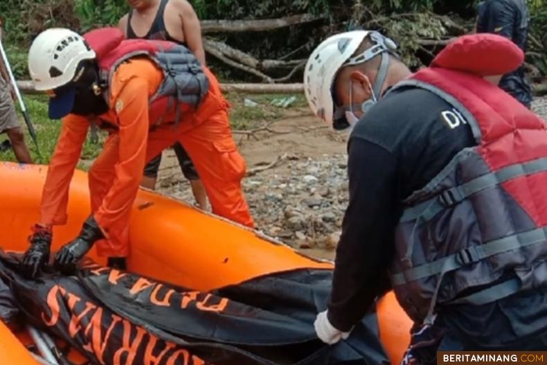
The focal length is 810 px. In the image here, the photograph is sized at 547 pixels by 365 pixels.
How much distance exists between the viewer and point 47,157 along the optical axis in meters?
5.84

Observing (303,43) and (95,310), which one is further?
(303,43)

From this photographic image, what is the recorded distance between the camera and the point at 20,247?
11.2ft

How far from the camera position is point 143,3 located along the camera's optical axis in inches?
150

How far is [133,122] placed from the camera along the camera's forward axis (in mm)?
2842

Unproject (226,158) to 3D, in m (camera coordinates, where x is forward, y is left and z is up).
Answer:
(3.36, 0.20, 0.10)

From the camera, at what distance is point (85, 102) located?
115 inches

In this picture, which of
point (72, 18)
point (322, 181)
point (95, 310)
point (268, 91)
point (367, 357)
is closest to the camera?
point (367, 357)

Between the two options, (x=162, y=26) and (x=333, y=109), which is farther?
(x=162, y=26)

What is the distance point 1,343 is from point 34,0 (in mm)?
9568

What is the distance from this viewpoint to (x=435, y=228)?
1.53 metres

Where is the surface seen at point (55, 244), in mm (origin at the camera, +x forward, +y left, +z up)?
(3395, 916, -258)

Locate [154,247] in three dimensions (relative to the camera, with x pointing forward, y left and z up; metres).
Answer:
(3.11, 0.46, -0.25)

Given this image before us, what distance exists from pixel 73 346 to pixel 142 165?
68 cm

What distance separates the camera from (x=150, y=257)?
10.3 feet

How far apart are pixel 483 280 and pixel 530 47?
768 centimetres

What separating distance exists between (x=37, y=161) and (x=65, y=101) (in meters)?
3.02

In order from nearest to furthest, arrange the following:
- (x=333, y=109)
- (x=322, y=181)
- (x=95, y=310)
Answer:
(x=333, y=109)
(x=95, y=310)
(x=322, y=181)

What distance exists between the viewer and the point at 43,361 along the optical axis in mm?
2602

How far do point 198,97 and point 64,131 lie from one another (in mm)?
544

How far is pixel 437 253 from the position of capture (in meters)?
1.53

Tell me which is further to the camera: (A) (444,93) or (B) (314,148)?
(B) (314,148)

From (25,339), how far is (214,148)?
105 centimetres
